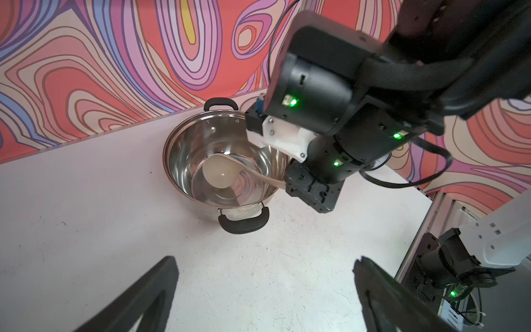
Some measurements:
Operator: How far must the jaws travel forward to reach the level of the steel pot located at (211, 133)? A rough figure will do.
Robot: 39 cm
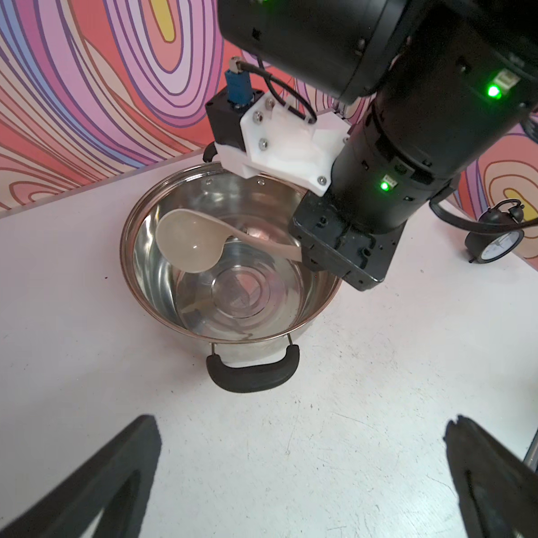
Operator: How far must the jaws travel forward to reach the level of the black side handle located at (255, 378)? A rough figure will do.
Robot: 13 cm
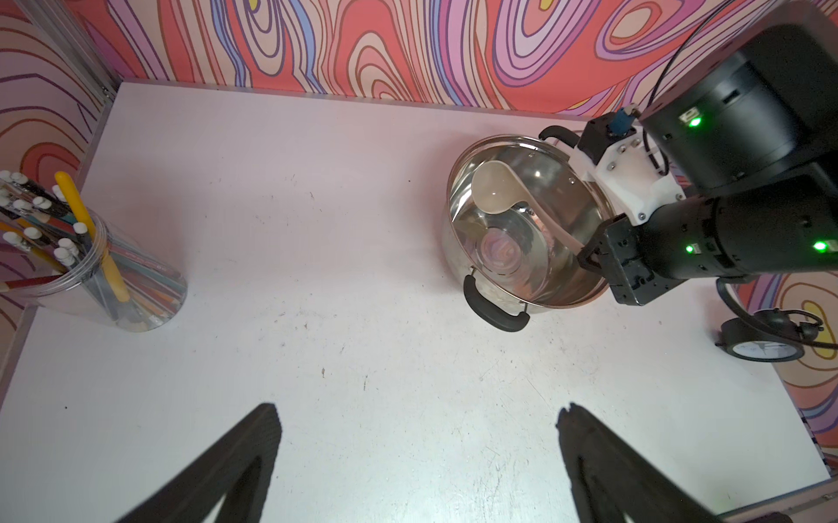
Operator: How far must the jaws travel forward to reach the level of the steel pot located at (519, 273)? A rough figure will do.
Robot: 37 cm
